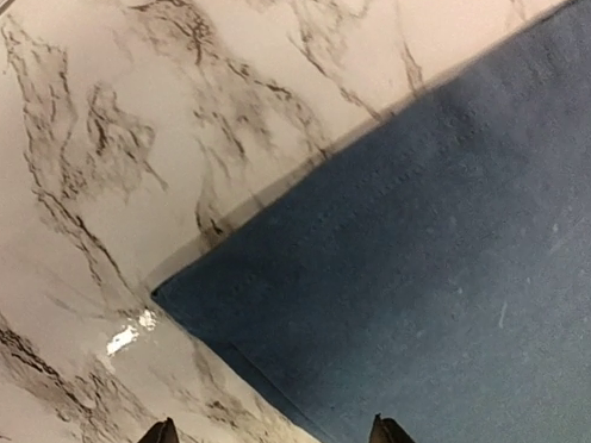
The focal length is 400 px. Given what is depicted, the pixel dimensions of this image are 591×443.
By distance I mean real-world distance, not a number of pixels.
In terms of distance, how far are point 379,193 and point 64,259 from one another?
9.9 centimetres

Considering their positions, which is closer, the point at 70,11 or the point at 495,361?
the point at 70,11

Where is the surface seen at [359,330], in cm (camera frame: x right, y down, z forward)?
(2.1, 3.6, 12.9)

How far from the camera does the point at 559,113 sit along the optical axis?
0.401ft

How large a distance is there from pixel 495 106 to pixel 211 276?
0.106 metres

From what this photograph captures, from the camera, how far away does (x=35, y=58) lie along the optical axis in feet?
0.314

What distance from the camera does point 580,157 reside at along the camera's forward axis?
0.128 m

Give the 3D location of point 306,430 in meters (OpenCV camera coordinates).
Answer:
(0.005, 0.078, 0.137)

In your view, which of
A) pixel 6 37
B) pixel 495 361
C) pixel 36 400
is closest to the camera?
pixel 6 37

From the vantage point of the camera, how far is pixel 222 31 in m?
0.103

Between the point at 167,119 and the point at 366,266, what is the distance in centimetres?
7.4

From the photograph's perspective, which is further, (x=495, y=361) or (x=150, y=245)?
(x=495, y=361)

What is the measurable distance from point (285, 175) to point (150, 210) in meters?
0.040

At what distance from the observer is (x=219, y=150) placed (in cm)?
11.0

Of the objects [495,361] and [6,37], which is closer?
[6,37]

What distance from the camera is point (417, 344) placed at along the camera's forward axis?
0.134 meters

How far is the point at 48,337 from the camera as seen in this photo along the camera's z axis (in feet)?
0.378

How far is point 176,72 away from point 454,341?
129mm

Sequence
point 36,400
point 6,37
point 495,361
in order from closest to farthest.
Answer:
point 6,37
point 36,400
point 495,361

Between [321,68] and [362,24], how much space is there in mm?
19

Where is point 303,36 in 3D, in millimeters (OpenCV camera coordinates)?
(3, -53, 106)

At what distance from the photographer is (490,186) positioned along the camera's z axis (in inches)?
4.89

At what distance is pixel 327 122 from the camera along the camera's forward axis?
113 mm
